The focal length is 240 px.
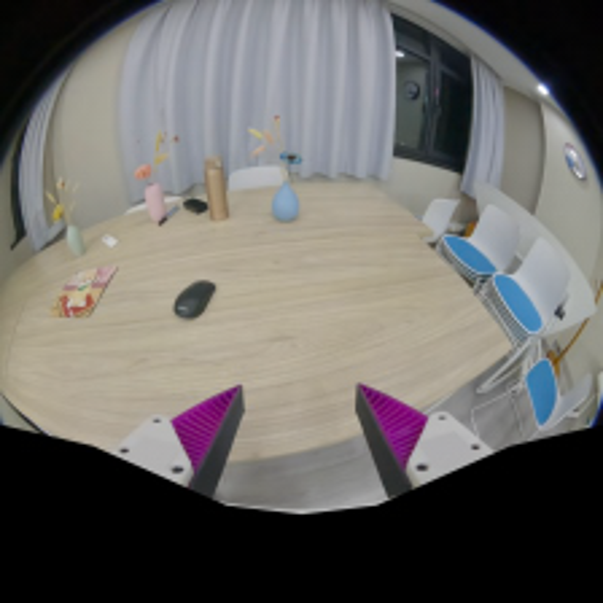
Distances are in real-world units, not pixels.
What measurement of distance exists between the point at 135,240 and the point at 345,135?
1324 mm

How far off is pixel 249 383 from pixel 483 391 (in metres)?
1.477

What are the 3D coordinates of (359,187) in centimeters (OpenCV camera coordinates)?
(28.9, -57.1, 106.4)

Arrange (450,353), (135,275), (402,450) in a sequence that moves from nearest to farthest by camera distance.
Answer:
(402,450)
(450,353)
(135,275)

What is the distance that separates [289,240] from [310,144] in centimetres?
90.8

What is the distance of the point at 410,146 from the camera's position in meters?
1.503

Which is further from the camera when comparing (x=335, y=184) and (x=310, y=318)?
(x=335, y=184)

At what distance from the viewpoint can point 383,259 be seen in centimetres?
59.8

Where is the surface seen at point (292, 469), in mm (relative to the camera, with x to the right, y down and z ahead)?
(-42, 728, 821)

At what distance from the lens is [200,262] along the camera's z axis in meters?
0.548

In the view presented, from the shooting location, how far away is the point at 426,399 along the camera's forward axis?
0.325m

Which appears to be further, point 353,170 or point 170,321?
point 353,170

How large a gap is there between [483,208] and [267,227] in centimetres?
182.2

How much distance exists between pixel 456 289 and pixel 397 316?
0.245 m

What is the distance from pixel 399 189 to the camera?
1667 millimetres

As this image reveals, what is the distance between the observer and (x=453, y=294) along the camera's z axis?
1.706ft

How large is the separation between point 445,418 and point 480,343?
1.518ft

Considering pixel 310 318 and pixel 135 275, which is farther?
pixel 135 275

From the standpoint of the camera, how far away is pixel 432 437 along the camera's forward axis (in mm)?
78

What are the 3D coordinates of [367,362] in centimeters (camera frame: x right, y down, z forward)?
(11.0, 10.3, 37.7)

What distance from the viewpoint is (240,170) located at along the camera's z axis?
118.5 centimetres

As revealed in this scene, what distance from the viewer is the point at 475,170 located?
1459mm

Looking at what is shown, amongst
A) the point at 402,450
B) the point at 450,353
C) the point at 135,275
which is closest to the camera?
the point at 402,450
